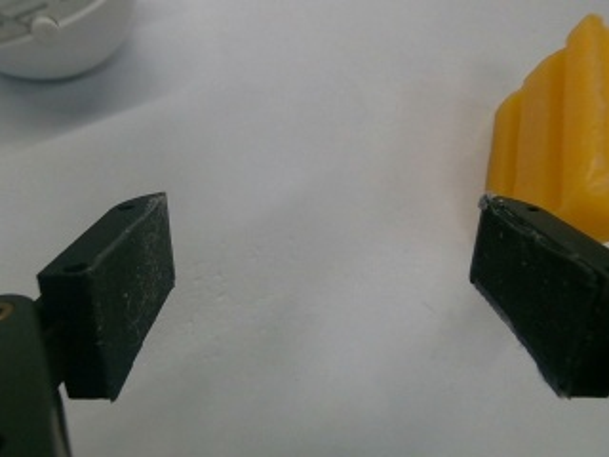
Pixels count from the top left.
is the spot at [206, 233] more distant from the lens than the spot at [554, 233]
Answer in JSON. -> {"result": true}
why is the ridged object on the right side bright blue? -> It's not blue, it's yellow-orange.
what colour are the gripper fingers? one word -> Black
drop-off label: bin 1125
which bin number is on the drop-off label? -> Bin 1125
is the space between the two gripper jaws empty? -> Yes, there's only bare surface between the jaws.
